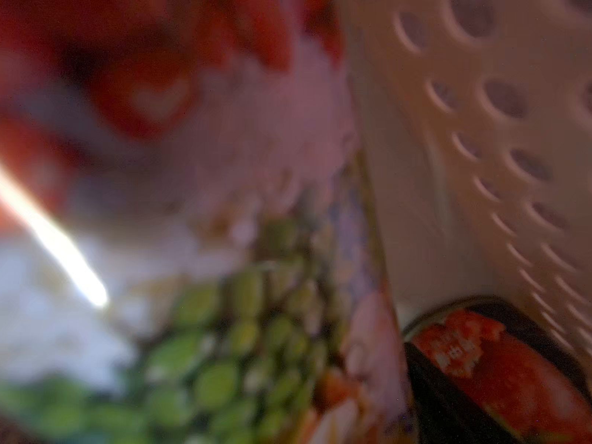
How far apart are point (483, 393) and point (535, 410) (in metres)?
0.013

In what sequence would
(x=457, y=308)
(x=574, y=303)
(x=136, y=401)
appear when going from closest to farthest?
(x=136, y=401), (x=574, y=303), (x=457, y=308)

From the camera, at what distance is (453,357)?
0.100m

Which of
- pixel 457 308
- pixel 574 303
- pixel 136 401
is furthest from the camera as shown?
pixel 457 308

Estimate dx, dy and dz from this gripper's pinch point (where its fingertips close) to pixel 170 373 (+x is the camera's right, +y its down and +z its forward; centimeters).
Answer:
(-1.8, -2.5, -5.5)

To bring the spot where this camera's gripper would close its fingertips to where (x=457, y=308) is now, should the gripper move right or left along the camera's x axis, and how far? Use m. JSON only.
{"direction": "right", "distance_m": 0.074}

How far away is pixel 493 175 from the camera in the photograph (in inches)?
2.26

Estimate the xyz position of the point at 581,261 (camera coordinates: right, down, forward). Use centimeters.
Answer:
(5.9, 0.8, 5.4)

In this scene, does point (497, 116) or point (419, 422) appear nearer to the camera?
point (497, 116)

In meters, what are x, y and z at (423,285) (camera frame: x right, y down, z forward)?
(0.056, 0.026, 0.112)

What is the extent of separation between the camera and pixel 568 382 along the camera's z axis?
85mm

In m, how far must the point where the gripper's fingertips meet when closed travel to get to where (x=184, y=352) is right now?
0.063

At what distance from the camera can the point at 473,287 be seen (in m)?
0.115

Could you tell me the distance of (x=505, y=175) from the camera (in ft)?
0.176

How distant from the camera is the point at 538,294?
0.282 ft

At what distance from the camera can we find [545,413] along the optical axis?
8.0 cm

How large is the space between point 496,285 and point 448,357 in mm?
40

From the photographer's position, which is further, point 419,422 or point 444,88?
point 419,422

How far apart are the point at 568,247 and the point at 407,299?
0.067 meters

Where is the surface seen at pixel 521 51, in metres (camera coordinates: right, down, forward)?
(0.028, -0.020, 0.032)

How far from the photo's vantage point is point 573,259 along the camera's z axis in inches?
2.18

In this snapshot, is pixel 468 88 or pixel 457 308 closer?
pixel 468 88

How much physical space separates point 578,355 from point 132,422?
138 millimetres

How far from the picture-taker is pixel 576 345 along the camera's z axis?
89 millimetres

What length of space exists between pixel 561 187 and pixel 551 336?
9.3cm

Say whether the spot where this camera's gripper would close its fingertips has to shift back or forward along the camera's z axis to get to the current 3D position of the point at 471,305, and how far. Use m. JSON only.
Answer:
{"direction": "forward", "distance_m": 0.017}
